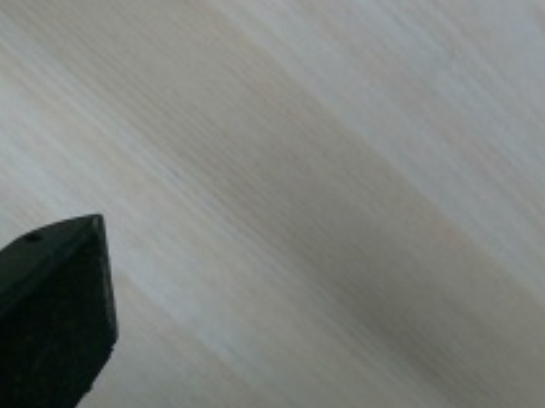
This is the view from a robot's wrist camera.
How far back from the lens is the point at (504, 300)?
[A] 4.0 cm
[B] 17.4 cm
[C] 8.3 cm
B
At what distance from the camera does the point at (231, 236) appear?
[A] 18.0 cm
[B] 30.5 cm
A
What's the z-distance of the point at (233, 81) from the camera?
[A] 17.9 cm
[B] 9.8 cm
A
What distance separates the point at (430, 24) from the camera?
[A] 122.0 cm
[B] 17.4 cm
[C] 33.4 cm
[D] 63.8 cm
B
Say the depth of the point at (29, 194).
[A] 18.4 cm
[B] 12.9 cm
A
